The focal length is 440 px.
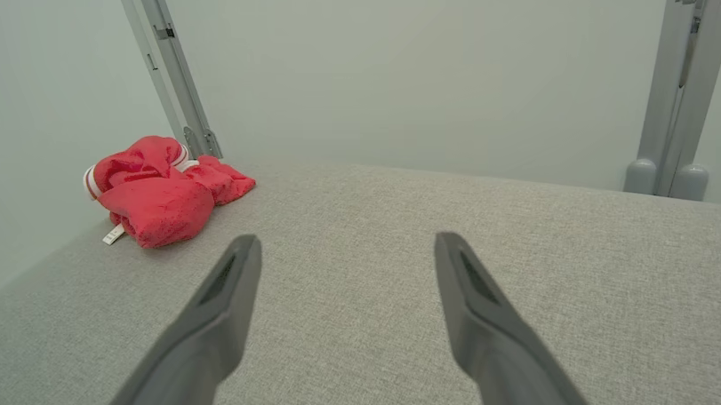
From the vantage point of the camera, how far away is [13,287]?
17.12 inches

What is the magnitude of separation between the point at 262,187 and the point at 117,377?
0.265 m

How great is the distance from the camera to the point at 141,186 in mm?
435

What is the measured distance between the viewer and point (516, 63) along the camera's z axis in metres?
0.717

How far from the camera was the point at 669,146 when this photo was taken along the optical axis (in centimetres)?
67.9

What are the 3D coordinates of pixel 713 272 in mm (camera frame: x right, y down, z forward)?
(241, 48, 308)

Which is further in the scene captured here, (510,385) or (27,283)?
(27,283)

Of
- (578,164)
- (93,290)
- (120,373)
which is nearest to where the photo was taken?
(120,373)

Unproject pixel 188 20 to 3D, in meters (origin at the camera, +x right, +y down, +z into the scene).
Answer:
(-0.399, -0.420, 0.992)

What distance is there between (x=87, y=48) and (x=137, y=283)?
651 mm

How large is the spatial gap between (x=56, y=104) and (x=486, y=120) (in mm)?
783

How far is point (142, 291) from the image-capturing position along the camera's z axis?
37.8 centimetres

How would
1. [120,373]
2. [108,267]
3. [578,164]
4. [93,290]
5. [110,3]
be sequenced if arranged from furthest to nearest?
[110,3] > [578,164] > [108,267] > [93,290] > [120,373]

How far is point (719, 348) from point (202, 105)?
1.112 m

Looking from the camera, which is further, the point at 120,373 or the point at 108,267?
the point at 108,267

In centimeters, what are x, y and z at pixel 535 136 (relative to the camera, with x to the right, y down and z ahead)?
(29.4, -11.1, 76.2)

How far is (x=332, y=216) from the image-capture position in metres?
0.431

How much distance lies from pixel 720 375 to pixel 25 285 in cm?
58.0

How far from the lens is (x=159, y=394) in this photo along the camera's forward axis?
0.210ft

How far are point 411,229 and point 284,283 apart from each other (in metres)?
0.121

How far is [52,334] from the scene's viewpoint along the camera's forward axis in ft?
1.156

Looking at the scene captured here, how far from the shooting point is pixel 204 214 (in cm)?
44.8

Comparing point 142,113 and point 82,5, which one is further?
point 142,113
